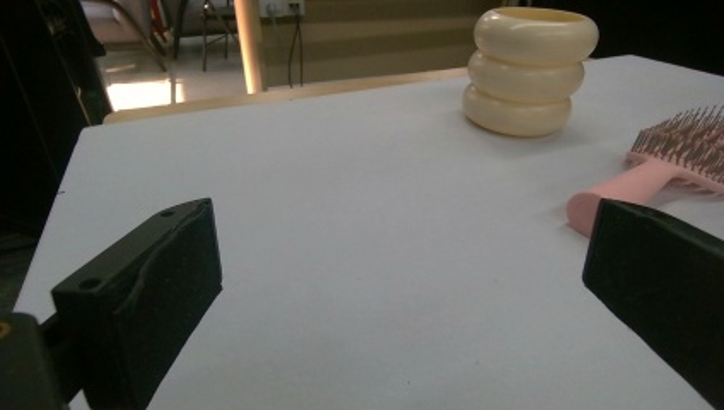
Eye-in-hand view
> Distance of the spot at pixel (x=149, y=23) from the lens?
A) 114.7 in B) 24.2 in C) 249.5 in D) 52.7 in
A
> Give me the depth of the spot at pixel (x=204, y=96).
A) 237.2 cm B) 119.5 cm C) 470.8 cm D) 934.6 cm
A
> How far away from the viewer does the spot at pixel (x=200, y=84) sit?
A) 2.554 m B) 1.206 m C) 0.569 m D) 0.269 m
A
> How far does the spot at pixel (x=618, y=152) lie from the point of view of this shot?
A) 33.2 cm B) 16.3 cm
A
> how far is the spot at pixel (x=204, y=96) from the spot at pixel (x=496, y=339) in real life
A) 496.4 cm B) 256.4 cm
B
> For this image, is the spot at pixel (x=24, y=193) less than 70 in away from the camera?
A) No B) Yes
B
